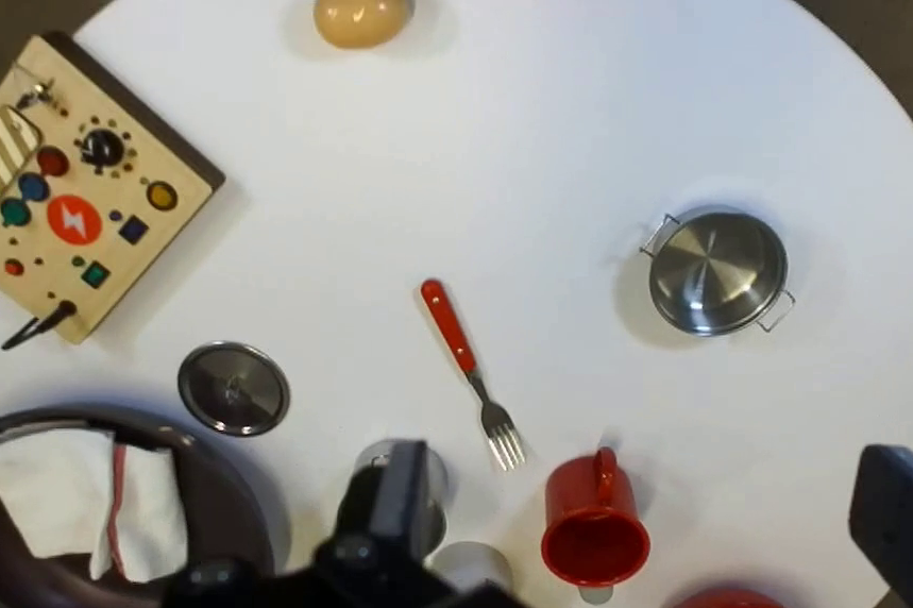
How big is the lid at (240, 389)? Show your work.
Real size: about 9.9 cm
Endpoints: (179, 389), (288, 389)
Size in pixels = 288 - 179 = 109 px
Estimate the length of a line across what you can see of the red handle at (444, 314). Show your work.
Real size: about 8.6 cm
Endpoints: (426, 279), (472, 370)
Size in pixels = sqrt((472 - 426)^2 + (370 - 279)^2) = 102 px
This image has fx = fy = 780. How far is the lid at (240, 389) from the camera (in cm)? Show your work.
Distance = focal length * real size / size in pixels = 780 * 9.9 / 109 = 70.8 cm
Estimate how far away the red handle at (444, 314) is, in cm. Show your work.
Distance = focal length * real size / size in pixels = 780 * 8.6 / 102 = 65.8 cm
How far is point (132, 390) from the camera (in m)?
0.703
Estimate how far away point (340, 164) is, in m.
0.587
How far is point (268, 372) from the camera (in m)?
0.684
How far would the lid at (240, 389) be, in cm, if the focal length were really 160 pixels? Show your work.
Distance = focal length * real size / size in pixels = 160 * 9.9 / 109 = 14.5 cm
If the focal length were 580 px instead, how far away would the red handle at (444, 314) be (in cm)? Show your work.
Distance = focal length * real size / size in pixels = 580 * 8.6 / 102 = 48.9 cm
